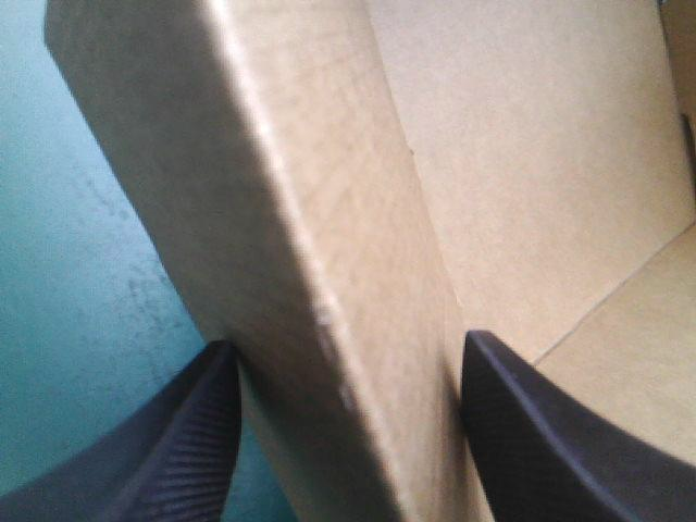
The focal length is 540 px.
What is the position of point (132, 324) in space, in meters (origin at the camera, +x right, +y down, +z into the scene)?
(-0.132, 0.056, 0.337)

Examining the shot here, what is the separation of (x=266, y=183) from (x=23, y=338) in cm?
31.3

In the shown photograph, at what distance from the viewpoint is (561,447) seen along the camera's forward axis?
73 mm

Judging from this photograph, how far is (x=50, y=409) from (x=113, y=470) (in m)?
0.291

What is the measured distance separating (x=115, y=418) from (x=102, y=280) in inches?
3.30

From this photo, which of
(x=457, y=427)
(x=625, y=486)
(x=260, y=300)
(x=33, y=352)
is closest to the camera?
(x=625, y=486)

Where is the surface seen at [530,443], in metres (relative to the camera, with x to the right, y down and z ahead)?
(0.028, 0.031, 0.080)

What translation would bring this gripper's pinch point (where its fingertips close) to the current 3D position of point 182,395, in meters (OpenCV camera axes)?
(-0.029, -0.004, -0.028)

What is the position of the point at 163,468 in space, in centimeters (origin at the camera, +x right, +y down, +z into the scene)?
(-2.5, 3.2, 7.5)

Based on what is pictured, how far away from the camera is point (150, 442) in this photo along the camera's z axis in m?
0.079

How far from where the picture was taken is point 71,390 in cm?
32.1

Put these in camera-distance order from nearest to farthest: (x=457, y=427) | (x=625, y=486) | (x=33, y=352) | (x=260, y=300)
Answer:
(x=625, y=486)
(x=260, y=300)
(x=457, y=427)
(x=33, y=352)

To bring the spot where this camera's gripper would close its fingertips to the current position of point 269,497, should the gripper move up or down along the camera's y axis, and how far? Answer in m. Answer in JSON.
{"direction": "down", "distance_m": 0.130}

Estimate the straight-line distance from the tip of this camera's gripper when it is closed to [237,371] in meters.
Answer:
0.025

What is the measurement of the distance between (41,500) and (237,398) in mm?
51

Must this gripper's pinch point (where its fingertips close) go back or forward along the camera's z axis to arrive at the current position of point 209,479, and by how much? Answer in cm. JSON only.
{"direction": "back", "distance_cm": 2.4}

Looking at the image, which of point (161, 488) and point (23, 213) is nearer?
point (161, 488)

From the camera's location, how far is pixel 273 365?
108mm

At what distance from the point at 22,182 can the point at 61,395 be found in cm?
13.4

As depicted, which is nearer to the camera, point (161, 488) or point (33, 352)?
point (161, 488)

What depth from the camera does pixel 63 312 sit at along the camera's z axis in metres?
0.329

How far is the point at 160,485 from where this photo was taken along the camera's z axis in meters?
0.074

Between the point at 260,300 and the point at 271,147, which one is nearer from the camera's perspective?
the point at 271,147

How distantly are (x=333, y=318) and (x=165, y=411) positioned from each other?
1.28 inches

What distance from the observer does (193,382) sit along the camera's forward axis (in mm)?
96

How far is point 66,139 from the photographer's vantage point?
1.158ft

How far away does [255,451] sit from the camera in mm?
334
